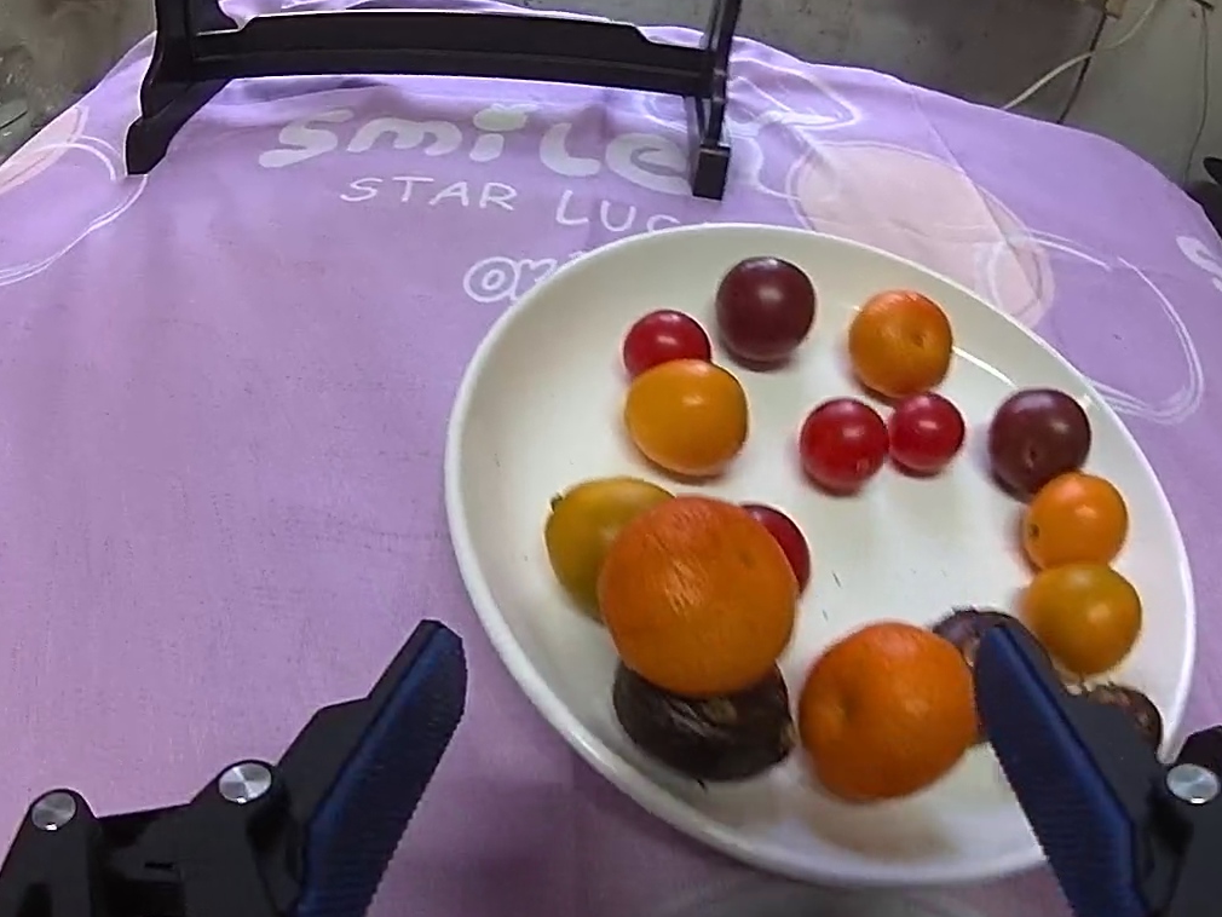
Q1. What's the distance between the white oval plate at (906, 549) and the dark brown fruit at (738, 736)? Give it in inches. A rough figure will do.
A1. 4

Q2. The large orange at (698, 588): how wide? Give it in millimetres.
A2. 41

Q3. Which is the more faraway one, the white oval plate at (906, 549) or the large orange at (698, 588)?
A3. white oval plate

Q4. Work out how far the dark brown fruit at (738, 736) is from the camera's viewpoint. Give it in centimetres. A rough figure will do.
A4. 16

